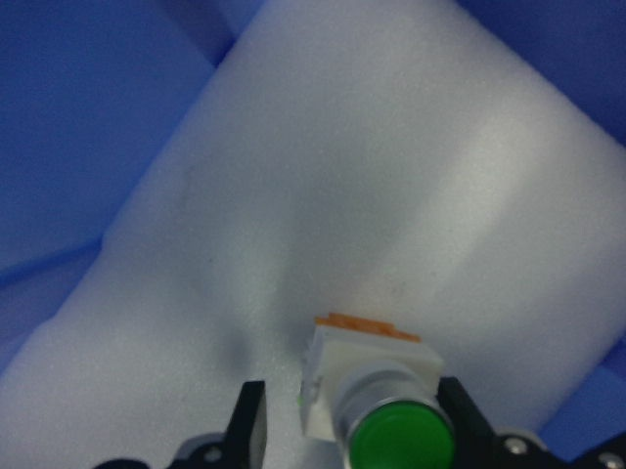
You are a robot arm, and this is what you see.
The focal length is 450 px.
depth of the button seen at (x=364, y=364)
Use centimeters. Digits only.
15.9
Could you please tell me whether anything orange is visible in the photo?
Yes
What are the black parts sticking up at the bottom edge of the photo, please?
Gripper fingers
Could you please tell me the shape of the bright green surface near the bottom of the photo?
Round
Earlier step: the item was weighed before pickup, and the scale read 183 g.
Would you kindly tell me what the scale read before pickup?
183 g
